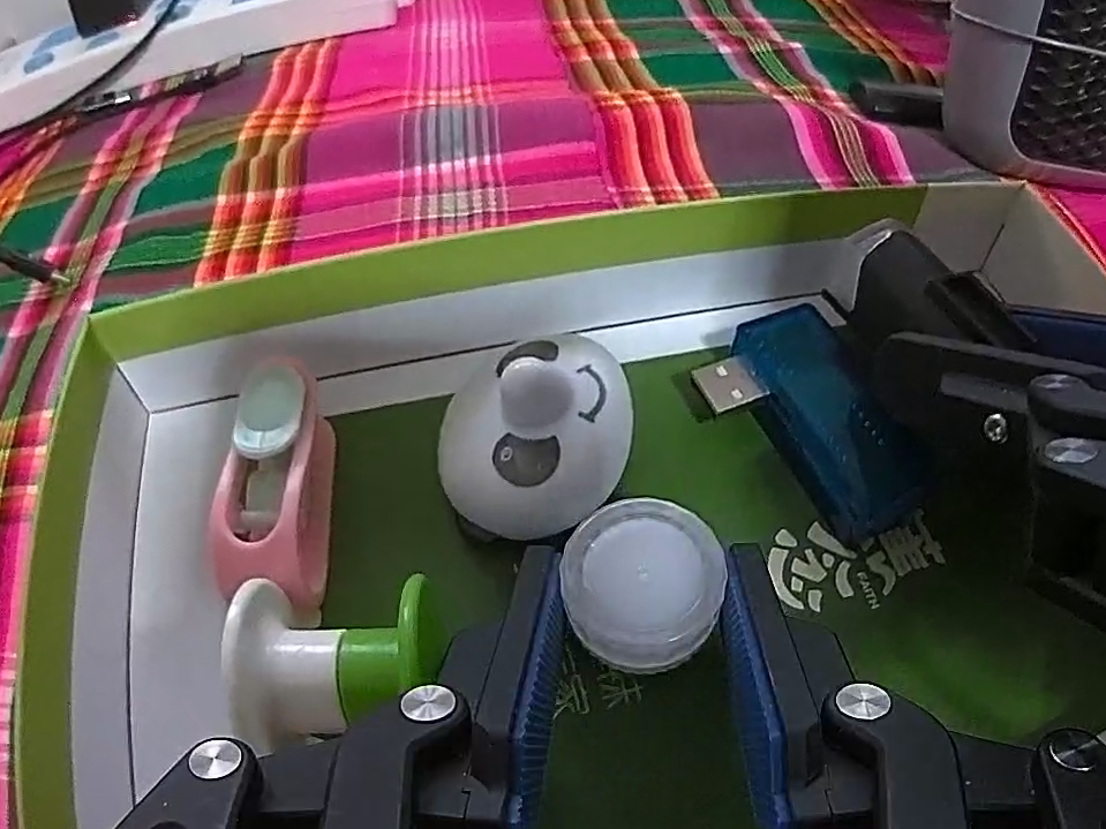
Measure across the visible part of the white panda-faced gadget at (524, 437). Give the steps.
True size: about 3.8 cm
Edges: (438, 437), (632, 437)
Size in pixels = 632 - 438 = 194 px
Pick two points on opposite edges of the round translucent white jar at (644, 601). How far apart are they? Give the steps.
True size: about 3.0 cm
Edges: (644, 498), (644, 675)
Size in pixels = 675 - 498 = 177 px
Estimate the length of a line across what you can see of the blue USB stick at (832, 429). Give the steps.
True size: about 5.4 cm
Edges: (738, 331), (913, 513)
Size in pixels = sqrt((913 - 738)^2 + (513 - 331)^2) = 252 px
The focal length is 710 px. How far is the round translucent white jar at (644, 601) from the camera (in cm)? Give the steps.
Distance from the camera = focal length * true size / size in pixels = 710 * 3.0 / 177 = 12.0 cm
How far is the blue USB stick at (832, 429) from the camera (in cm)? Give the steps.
Distance from the camera = focal length * true size / size in pixels = 710 * 5.4 / 252 = 15.2 cm
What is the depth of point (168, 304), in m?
0.125
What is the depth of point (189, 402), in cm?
14.4
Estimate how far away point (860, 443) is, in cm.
13.7
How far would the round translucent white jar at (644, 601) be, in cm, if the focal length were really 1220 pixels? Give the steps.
Distance from the camera = focal length * true size / size in pixels = 1220 * 3.0 / 177 = 20.7 cm
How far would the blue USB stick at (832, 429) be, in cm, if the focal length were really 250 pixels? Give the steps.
Distance from the camera = focal length * true size / size in pixels = 250 * 5.4 / 252 = 5.4 cm
